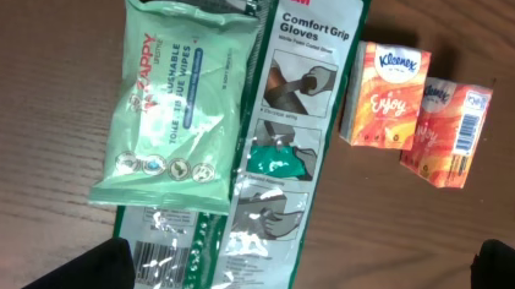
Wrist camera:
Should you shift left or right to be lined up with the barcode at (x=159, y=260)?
In the photo, the barcode at (x=159, y=260) is found to the left of the gripper.
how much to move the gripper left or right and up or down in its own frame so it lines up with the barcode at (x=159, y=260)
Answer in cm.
The alignment correction needed for the barcode at (x=159, y=260) in the end effector's frame is 9.7cm to the left and 13.4cm down.
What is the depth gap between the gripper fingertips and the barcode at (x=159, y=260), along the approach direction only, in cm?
Counting only the direction the gripper points, the barcode at (x=159, y=260) is ahead of the jaw tips by 13.3cm.
